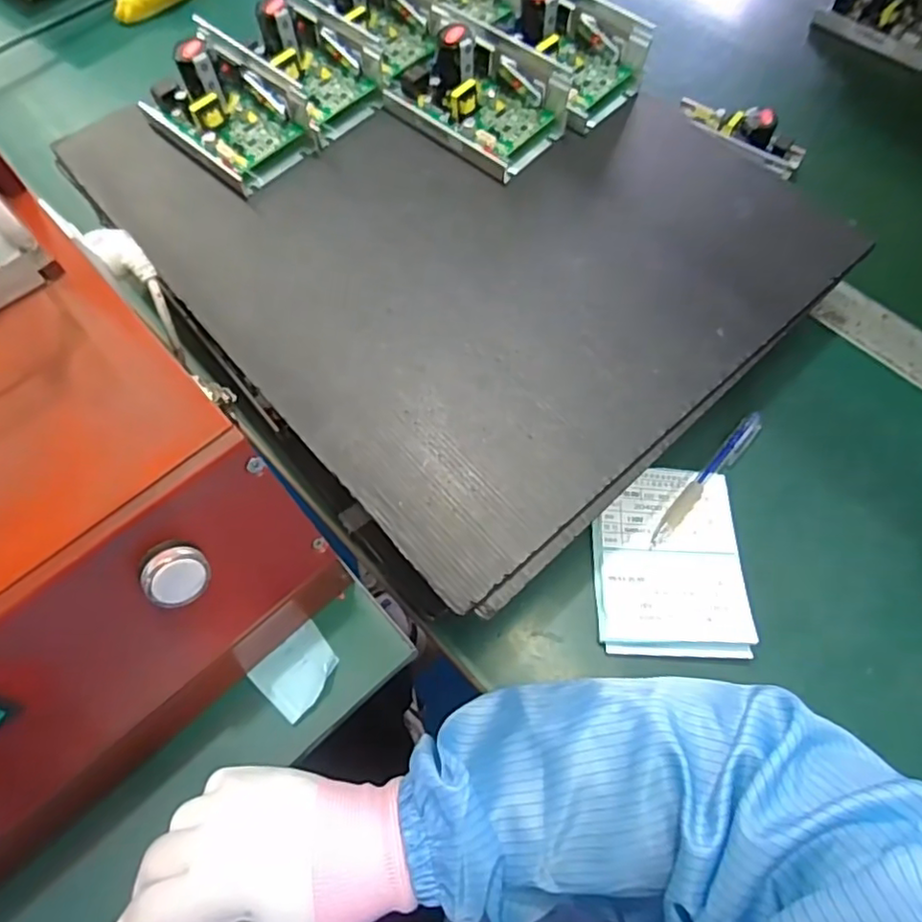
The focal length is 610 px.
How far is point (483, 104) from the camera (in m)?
0.444
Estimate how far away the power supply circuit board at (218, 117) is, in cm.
46.4
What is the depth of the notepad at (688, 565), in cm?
40.7
